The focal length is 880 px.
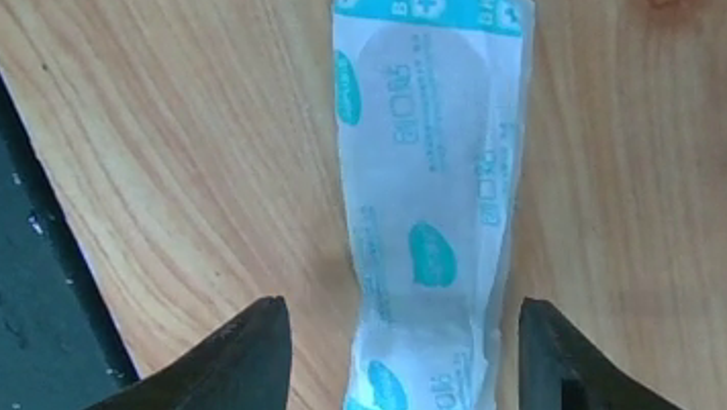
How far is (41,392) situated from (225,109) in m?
0.080

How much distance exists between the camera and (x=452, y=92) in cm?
13.1

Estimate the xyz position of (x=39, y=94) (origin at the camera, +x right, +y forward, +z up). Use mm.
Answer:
(-57, 161, 20)

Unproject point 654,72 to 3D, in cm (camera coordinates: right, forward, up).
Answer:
(4.5, 13.2, 2.0)

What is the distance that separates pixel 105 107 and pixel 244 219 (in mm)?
31

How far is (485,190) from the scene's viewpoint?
0.137 meters

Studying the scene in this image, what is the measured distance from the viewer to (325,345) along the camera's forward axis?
16.9 centimetres

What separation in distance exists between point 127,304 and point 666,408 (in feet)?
0.376

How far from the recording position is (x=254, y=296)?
0.168 meters

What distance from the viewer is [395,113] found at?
13.5 centimetres

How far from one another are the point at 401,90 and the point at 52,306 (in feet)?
0.295

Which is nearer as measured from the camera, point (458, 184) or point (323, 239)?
point (458, 184)

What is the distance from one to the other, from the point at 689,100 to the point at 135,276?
106mm

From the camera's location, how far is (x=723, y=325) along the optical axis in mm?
146

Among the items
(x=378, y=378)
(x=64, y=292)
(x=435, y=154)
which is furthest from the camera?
(x=64, y=292)

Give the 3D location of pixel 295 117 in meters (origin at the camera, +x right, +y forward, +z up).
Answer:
(-0.011, 0.150, 0.015)

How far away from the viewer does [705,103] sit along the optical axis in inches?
5.19

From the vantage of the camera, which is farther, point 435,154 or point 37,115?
point 37,115

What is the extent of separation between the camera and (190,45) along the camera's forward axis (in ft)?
0.490

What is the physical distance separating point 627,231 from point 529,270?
0.018 m

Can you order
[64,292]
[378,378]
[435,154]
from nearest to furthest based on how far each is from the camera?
[435,154] → [378,378] → [64,292]

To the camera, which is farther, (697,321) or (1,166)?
(1,166)

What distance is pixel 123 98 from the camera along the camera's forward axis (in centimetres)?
15.7
